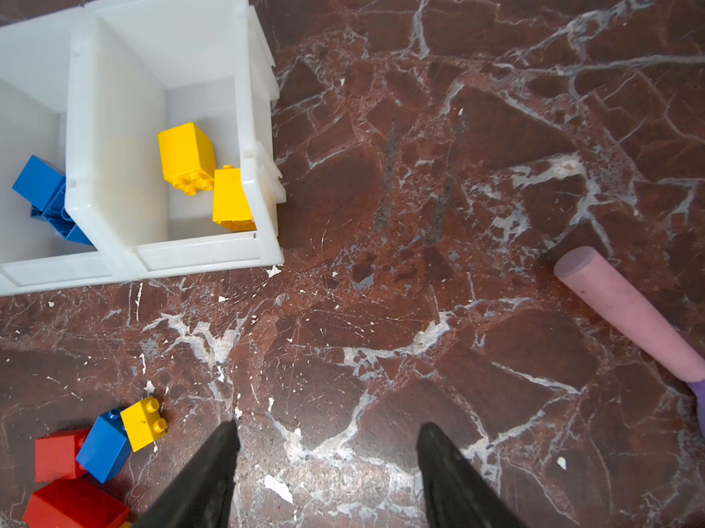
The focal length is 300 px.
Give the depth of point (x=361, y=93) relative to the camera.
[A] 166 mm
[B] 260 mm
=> [B]
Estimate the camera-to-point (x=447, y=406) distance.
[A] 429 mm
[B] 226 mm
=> [B]
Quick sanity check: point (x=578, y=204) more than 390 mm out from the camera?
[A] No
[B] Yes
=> [A]
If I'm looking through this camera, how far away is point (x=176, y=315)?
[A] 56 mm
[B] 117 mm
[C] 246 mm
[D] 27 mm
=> [C]
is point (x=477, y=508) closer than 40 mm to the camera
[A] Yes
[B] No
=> [B]
